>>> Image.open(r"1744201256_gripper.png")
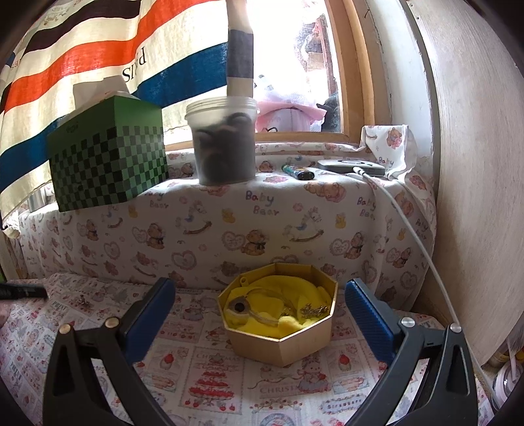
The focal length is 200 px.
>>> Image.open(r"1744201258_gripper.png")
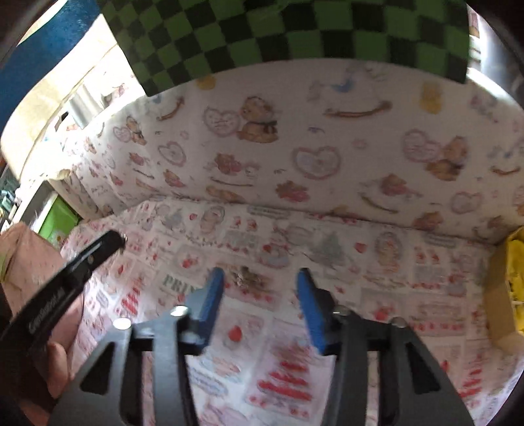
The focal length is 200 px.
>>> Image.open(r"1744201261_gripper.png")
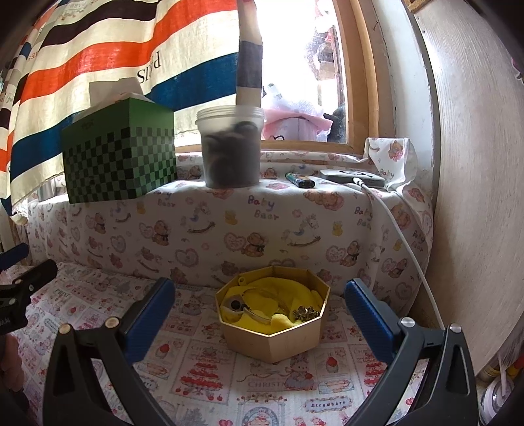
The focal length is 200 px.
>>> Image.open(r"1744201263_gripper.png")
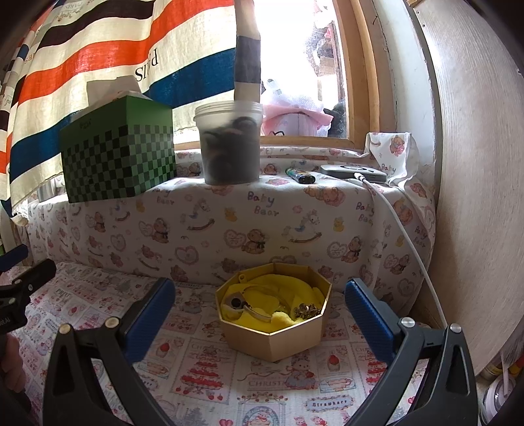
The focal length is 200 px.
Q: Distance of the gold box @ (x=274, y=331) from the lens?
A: Approximately 0.15 m.
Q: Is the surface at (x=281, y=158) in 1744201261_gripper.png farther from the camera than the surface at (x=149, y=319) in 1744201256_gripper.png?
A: Yes.
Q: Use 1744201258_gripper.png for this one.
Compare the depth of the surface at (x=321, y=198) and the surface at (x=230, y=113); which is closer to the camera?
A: The surface at (x=230, y=113).
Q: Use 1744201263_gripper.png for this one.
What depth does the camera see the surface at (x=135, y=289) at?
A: Approximately 0.25 m.
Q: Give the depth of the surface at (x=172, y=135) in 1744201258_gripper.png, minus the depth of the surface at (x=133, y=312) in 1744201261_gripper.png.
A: 0.08 m.
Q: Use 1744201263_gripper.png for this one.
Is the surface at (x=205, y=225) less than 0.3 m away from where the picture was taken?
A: Yes.
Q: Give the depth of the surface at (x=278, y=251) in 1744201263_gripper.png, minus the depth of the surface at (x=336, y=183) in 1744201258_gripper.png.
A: 0.11 m.
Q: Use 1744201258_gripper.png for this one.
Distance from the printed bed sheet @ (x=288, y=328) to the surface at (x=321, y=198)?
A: Approximately 0.11 m.
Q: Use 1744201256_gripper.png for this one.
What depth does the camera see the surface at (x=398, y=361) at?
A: Approximately 0.04 m.
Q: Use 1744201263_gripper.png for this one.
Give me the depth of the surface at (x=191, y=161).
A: Approximately 0.32 m.
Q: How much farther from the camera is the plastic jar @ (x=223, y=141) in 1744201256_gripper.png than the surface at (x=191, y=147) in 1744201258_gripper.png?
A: 0.06 m.
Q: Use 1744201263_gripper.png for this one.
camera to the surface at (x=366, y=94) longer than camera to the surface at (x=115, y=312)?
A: Yes.
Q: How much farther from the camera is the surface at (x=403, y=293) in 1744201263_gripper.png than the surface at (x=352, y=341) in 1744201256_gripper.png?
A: 0.09 m.
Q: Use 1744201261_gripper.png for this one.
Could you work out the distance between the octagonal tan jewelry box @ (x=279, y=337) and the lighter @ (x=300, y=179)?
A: Approximately 0.18 m.
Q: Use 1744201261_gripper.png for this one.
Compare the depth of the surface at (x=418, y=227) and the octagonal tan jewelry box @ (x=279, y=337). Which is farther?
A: The surface at (x=418, y=227).
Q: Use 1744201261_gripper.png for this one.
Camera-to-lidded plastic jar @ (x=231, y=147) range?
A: Approximately 0.23 m.
